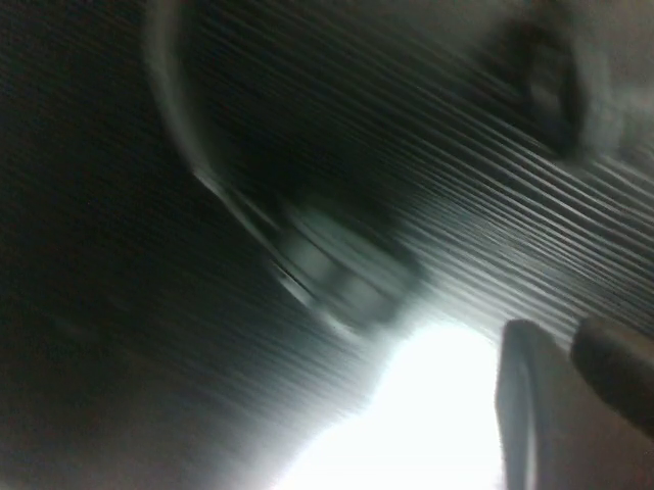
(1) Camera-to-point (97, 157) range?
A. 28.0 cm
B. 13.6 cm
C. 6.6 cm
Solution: A.
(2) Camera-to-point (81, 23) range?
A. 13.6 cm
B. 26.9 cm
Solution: B.
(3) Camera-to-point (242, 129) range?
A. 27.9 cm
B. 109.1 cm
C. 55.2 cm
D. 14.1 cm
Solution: A.
